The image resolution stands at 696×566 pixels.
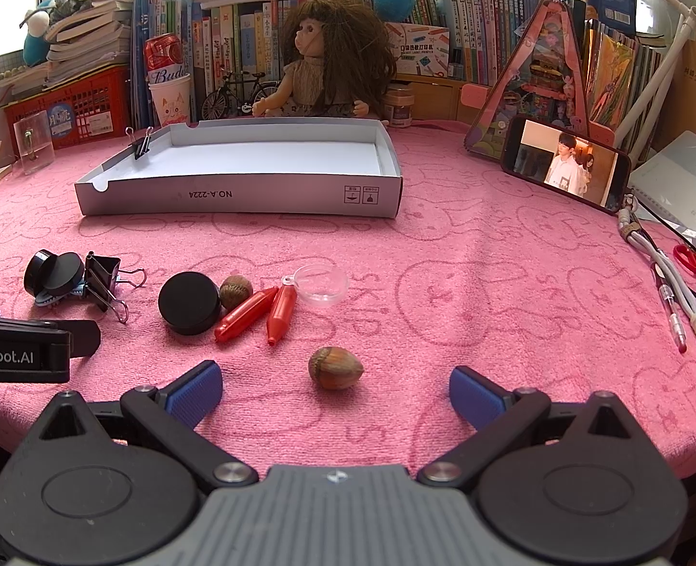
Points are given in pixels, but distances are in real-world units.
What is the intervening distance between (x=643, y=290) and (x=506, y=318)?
0.504 feet

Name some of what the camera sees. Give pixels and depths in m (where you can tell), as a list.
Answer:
- hazelnut (336, 367): 0.146 m
- phone (567, 166): 0.362 m
- doll (329, 66): 0.456 m
- puck (189, 303): 0.173 m
- white open box (242, 199): 0.271 m
- clear lid (321, 283)

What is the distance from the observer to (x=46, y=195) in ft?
1.09

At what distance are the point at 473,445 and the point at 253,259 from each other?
0.20 m

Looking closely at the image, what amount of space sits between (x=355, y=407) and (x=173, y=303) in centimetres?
10.6

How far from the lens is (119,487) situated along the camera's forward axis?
0.145ft

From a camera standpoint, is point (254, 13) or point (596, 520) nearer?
point (596, 520)

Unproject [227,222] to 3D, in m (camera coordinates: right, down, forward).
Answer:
(-0.094, -0.047, 0.267)

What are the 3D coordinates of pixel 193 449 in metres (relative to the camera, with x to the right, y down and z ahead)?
(-0.030, 0.033, 0.061)

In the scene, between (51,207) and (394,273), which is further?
(51,207)

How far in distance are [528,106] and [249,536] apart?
0.51 meters

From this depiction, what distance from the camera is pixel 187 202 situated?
271 millimetres

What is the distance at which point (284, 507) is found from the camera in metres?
0.05

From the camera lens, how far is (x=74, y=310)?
179 mm

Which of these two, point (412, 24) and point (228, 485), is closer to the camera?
point (228, 485)

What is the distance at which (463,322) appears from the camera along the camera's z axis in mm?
190

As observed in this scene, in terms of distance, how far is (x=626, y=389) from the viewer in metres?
0.15

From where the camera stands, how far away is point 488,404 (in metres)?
0.10
